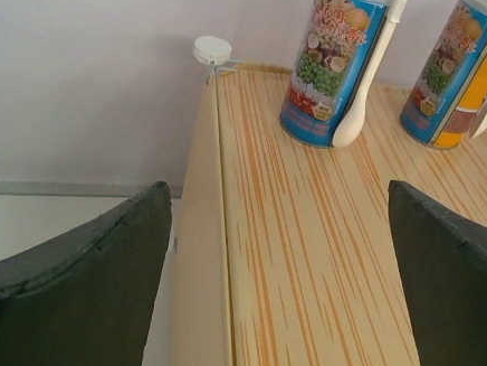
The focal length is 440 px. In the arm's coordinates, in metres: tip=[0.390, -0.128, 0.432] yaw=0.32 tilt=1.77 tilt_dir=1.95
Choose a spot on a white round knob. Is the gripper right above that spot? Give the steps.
White round knob: pixel (210, 48)
Where the gripper would land: (212, 356)
Offset right in the picture ≈ -0.041 m
Offset up in the picture ≈ 0.268 m
Picture right, in the arm's axes = (cos(yaw), sin(yaw)) = (cos(0.32), sin(0.32)) = (0.949, 0.315)
Picture up, in the arm's axes = (-sin(yaw), cos(yaw)) = (-0.315, 0.949)
Move = offset right × picture right + offset up × picture up = -0.041 × (0.949, 0.315) + 0.268 × (-0.315, 0.949) = (-0.123, 0.241) m
Target = tip + move = (0.390, -0.128) + (-0.123, 0.241) = (0.267, 0.113) m
Length of the move = √((-0.123)² + 0.241²) = 0.271 m
Lined up (within 0.02 m)? 0.271 ≥ 0.02, so no
